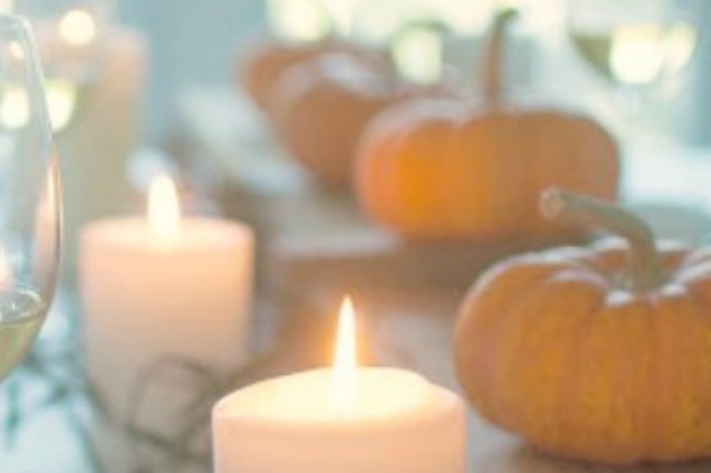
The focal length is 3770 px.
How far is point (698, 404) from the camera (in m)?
1.44
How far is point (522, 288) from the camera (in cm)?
148.7
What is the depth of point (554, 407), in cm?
145.7
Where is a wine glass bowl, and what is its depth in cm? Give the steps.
Position in the image: (633, 41)
Edge pixels: (569, 32), (694, 51)
Apparent size = sqrt((694 - 569)^2 + (51 - 32)^2) = 126 px
Actual size ≈ 7.3 cm
Depth = focal length * actual size / apparent size = 3770 * 7.3 / 126 = 218.4 cm
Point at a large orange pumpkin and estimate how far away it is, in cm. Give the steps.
Position in the image: (480, 161)
Edge pixels: (355, 177), (615, 145)
Apparent size = sqrt((615 - 355)^2 + (177 - 145)^2) = 262 px
Actual size ≈ 12.9 cm
Depth = focal length * actual size / apparent size = 3770 * 12.9 / 262 = 185.6 cm
